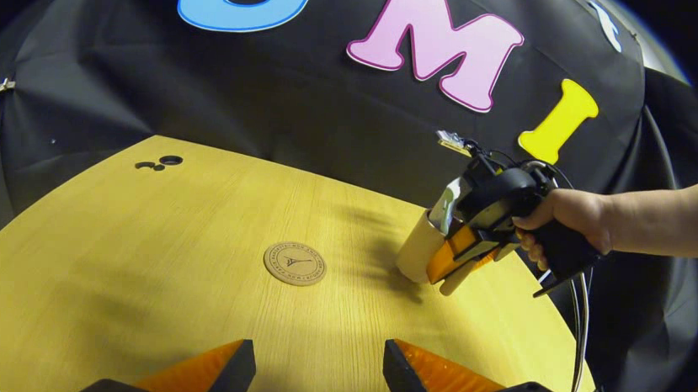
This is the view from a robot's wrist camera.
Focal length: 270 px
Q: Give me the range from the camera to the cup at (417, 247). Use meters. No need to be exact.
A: ~0.35 meters
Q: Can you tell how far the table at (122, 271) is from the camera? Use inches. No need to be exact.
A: ~8 inches
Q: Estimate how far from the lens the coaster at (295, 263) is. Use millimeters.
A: ~352 millimeters
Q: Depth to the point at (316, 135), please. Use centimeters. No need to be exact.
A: ~61 centimeters
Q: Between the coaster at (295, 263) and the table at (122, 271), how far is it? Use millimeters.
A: ~229 millimeters
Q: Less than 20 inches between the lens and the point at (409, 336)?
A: yes
